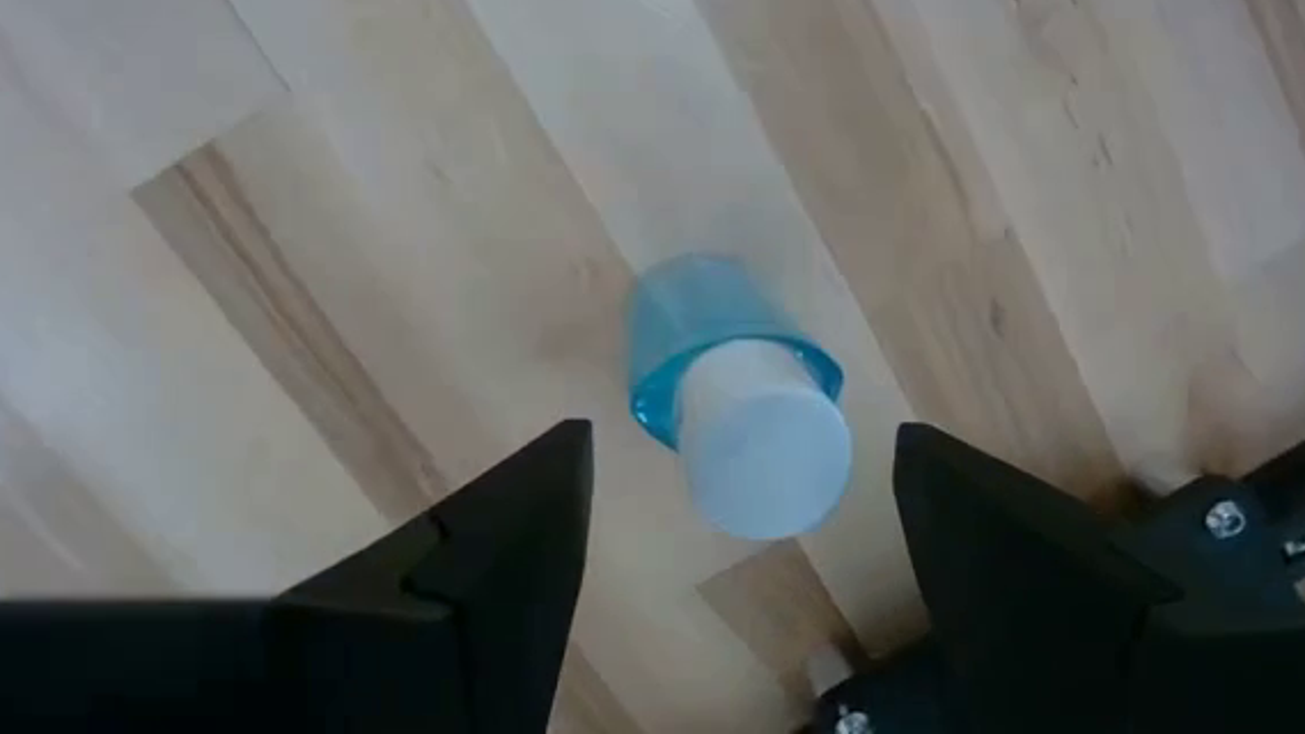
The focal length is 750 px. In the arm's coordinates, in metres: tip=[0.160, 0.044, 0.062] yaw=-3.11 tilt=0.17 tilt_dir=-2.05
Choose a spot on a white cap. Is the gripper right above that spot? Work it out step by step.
White cap: at (762, 427)
Going straight down, the gripper lands at: (746, 450)
Error right in the image: about 0.001 m
Error up in the image: about 0.006 m
Image right, in the arm's axes = (cos(yaw), sin(yaw)) = (cos(-3.11), sin(-3.11)) = (-1.000, -0.032)
Image up, in the arm's axes = (-sin(yaw), cos(yaw)) = (0.032, -1.000)
Move = error right * image right + error up * image up = 0.001 * (-1.000, -0.032) + 0.006 * (0.032, -1.000) = (-0.001, -0.006) m
Target = tip + move = (0.160, 0.044) + (-0.001, -0.006) = (0.159, 0.038) m
Distance to move = sqrt((-0.001)^2 + (-0.006)^2) = 0.006 m
Lined up (within 0.02 m)? 0.006 < 0.02, so yes
